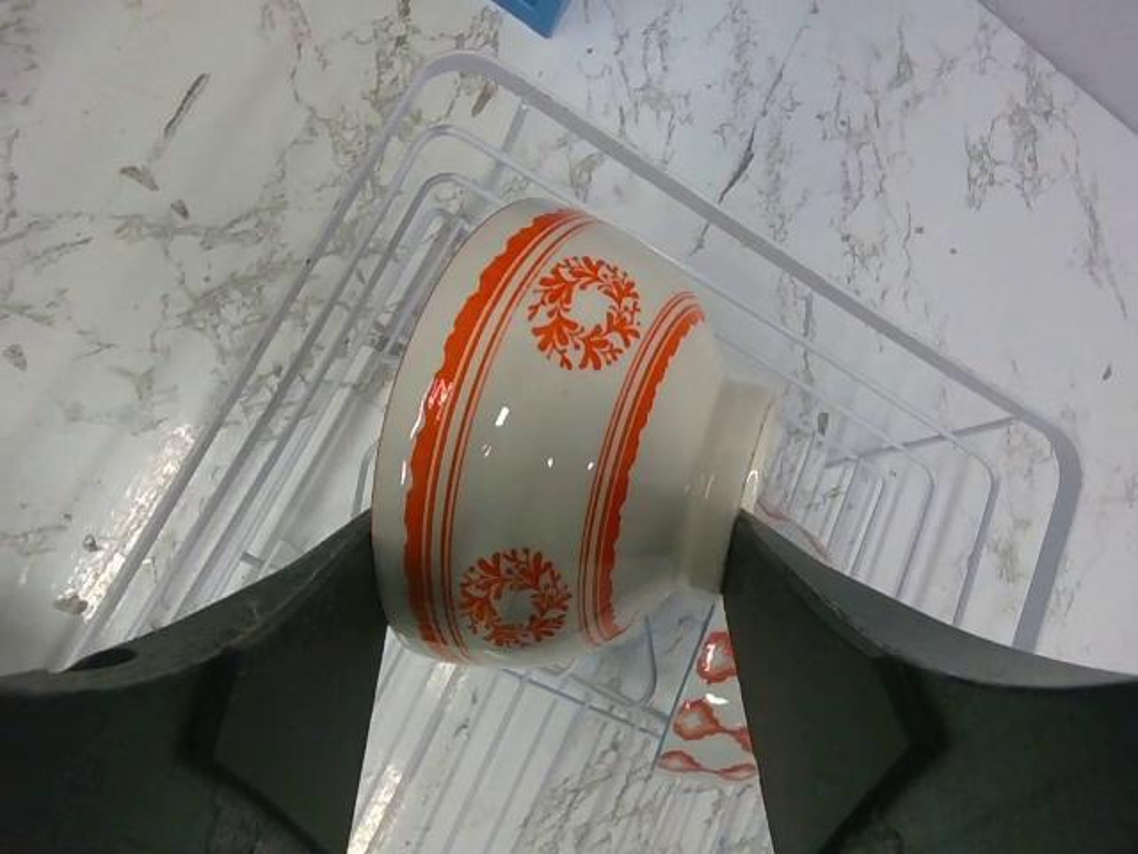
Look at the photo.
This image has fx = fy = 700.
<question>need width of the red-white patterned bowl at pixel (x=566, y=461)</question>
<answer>2.7 in.</answer>
